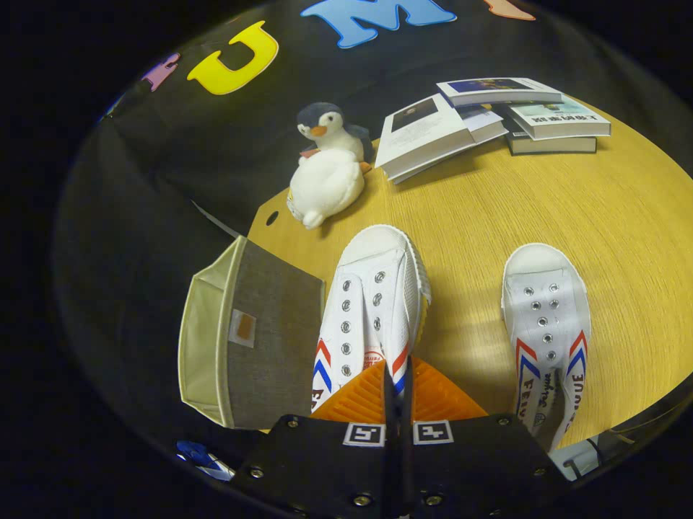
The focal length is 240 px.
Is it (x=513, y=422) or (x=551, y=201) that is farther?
(x=551, y=201)

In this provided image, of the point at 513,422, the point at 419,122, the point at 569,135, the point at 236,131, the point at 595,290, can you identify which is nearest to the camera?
the point at 513,422

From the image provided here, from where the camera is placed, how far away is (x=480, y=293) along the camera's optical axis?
9.48 inches

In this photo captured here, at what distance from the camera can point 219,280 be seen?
1.239ft

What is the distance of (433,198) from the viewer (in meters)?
0.350

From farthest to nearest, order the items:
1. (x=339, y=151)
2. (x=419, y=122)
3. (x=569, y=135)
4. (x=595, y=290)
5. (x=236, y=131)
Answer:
(x=236, y=131)
(x=339, y=151)
(x=419, y=122)
(x=569, y=135)
(x=595, y=290)

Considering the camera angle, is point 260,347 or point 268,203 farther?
point 268,203

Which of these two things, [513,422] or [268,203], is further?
[268,203]

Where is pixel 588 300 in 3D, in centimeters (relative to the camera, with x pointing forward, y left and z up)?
(14.9, -25.3, -4.9)

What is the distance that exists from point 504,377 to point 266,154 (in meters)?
0.921

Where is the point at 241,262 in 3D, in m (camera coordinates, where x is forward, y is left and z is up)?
(0.269, 0.129, -0.003)

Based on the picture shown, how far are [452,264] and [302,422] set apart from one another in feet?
0.890

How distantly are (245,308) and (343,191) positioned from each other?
287 mm

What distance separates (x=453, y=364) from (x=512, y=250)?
6.86 inches

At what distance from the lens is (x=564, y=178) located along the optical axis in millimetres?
215

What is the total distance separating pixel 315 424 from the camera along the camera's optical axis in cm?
6.6

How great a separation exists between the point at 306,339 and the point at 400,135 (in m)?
0.419

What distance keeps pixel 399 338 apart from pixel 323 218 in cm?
37.0

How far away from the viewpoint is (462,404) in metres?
0.074

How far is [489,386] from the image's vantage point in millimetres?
184

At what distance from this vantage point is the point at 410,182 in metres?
0.401

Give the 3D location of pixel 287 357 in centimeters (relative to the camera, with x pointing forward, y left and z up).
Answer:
(26.3, 7.8, -13.5)

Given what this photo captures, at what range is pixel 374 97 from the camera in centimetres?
52.7
